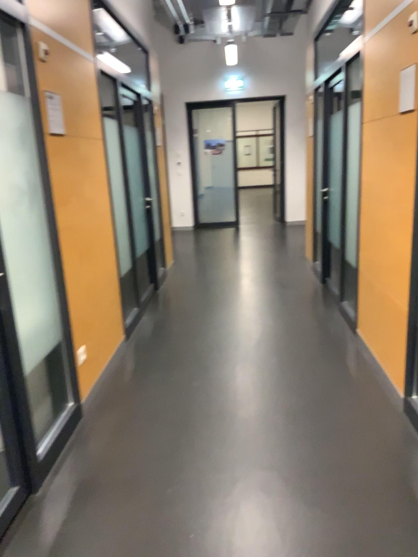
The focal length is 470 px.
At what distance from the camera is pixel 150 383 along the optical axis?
119 inches

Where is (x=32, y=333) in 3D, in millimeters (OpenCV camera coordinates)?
(-836, 289, 2219)

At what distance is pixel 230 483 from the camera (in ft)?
6.72

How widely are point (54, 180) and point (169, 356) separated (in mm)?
1520

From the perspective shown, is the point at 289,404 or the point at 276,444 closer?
the point at 276,444

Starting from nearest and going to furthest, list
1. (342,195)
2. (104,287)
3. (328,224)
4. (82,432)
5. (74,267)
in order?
(82,432) → (74,267) → (104,287) → (342,195) → (328,224)

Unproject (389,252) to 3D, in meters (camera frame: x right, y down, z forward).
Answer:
(1.04, -0.11, 2.66)

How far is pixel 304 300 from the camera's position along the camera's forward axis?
4477mm

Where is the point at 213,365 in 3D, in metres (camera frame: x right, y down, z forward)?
(0.04, 0.65, 3.22)

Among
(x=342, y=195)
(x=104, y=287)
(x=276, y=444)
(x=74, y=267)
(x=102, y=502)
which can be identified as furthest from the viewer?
(x=342, y=195)

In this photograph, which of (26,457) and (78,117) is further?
(78,117)

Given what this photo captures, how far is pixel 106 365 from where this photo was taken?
326 cm

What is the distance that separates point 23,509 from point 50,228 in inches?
51.7

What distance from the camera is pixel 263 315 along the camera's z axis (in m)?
4.16

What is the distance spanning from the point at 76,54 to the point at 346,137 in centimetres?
208

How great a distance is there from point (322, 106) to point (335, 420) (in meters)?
3.11

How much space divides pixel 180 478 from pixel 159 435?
0.38 m

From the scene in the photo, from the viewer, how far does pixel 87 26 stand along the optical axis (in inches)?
115

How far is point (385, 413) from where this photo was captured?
8.30ft

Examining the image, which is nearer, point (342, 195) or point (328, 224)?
point (342, 195)

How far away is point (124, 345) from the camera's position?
3584mm

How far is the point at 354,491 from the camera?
1959 millimetres

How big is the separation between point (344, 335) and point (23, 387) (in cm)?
241
